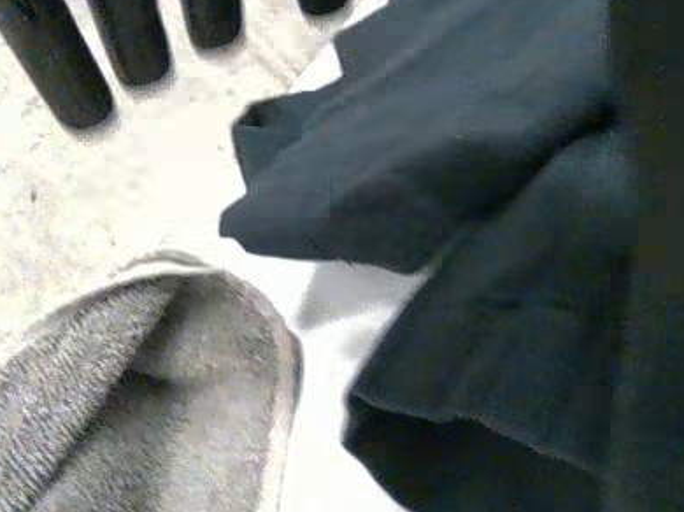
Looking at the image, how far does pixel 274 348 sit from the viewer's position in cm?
25.2

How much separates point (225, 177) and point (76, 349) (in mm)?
341

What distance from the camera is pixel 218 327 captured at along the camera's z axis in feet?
0.870

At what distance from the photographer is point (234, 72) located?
22.25 inches

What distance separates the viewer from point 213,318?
26.5 cm

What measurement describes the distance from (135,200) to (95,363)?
32.3 cm

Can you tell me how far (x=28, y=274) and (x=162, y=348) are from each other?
30.3 cm

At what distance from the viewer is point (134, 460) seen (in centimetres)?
24.3

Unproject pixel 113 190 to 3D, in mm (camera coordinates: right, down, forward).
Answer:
(-180, -52, 537)

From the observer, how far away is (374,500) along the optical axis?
18.5 centimetres

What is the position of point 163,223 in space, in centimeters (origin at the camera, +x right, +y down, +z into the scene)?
(-14.5, -2.7, 55.9)

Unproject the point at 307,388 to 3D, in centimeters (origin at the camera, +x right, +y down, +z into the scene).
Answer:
(-1.2, 4.5, 23.4)

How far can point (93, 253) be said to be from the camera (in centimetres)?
53.8

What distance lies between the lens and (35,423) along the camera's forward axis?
0.231m

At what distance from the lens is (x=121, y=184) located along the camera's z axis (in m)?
0.540

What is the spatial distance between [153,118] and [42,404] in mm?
351
